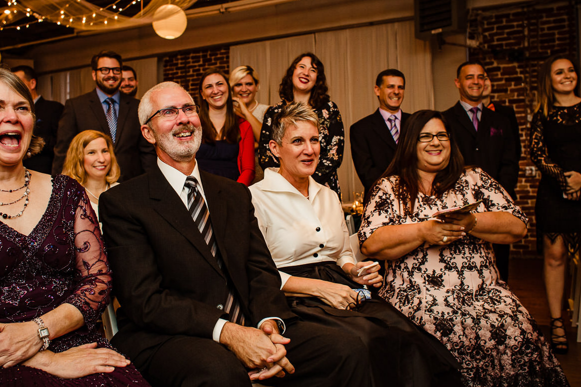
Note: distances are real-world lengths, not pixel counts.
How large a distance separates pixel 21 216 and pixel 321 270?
48.5 inches

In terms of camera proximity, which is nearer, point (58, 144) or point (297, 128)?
point (297, 128)

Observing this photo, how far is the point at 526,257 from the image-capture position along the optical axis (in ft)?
23.7

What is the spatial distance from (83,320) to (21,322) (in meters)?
0.18

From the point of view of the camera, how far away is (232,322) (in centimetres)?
187

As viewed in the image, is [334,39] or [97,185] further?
[334,39]

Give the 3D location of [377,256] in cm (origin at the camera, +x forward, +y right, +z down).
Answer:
(249, 39, 29)

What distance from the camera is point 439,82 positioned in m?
7.63

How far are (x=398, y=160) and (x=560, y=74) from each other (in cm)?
165

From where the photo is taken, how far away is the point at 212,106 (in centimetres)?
376

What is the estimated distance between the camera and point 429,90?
24.9 feet

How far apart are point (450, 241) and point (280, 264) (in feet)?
2.40

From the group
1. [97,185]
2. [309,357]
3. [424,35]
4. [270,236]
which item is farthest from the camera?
[424,35]

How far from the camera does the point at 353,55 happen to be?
8130 mm

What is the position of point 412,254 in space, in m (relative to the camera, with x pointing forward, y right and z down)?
(2.49, 0.55, 0.28)

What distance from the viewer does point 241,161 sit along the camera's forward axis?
378 cm

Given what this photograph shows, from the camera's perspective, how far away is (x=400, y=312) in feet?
6.77

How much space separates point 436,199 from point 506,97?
5.36 metres

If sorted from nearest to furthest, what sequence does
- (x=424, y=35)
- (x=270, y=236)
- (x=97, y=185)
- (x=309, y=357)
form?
(x=309, y=357) → (x=270, y=236) → (x=97, y=185) → (x=424, y=35)

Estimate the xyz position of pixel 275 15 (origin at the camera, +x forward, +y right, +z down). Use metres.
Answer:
(8.48, -0.24, -2.82)

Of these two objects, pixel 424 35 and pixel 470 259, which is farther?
pixel 424 35

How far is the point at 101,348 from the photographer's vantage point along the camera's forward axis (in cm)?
164

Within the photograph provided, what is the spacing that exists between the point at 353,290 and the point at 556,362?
0.89 meters
